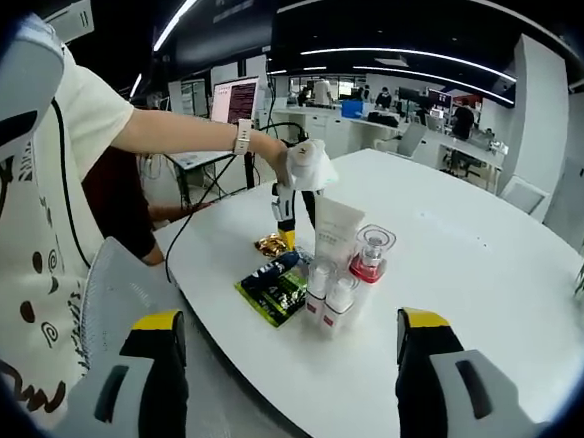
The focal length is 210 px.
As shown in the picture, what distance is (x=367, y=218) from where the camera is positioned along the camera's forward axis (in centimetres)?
53.3

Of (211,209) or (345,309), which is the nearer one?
(345,309)

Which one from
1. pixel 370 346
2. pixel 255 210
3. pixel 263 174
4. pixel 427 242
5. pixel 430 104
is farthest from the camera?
pixel 430 104

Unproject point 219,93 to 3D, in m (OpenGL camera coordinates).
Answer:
(-0.305, 0.528, -0.740)

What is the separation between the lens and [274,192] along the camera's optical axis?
0.352m

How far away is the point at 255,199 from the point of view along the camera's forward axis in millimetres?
624

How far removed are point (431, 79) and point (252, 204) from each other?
5654 mm

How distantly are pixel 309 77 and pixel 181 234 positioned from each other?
559.1 centimetres

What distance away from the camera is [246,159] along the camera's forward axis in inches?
34.72

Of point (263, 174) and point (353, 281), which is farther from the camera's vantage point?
point (263, 174)

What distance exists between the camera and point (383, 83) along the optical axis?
4.174 meters

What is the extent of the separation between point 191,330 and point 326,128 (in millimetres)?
2849

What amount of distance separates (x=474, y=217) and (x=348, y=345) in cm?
63.8

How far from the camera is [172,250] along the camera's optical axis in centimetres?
43.0

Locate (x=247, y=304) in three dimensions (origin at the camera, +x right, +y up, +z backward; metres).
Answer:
(-0.073, -0.140, -0.322)

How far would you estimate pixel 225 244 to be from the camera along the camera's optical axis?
1.483 ft

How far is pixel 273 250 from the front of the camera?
1.426ft
